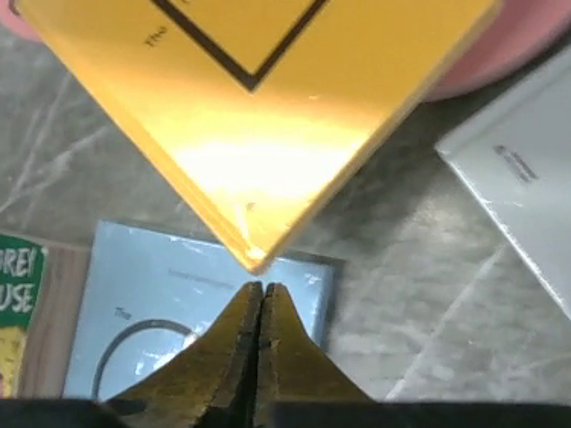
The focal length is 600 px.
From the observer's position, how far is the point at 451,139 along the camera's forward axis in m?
0.262

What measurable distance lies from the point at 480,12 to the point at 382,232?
113 mm

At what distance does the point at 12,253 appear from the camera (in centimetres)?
35.8

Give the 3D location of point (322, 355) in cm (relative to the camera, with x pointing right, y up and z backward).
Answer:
(0.6, -2.3, -9.6)

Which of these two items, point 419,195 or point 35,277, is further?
point 35,277

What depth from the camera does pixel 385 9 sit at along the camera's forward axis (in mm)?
241

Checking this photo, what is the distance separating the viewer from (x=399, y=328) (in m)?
0.286

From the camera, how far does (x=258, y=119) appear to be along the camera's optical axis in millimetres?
258

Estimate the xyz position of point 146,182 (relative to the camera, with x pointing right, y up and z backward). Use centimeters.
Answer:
(-8.3, 1.9, -36.1)

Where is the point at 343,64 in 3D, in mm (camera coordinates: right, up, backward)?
(24, 61, -245)

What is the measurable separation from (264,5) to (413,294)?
5.90 inches

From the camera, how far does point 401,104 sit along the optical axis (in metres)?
0.233

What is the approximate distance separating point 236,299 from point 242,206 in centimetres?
12.7

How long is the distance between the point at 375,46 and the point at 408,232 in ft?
0.310

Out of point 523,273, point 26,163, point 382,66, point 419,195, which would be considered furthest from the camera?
point 26,163

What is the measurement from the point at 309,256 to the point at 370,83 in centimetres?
10.5

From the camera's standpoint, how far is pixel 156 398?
7.7 cm

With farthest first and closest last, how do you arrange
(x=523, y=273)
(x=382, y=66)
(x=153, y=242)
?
1. (x=153, y=242)
2. (x=523, y=273)
3. (x=382, y=66)

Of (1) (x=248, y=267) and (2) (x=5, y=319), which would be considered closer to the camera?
(1) (x=248, y=267)

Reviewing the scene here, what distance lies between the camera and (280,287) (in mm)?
141

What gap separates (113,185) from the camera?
1.219ft

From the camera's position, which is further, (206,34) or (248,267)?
(206,34)

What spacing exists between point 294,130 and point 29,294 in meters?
0.197
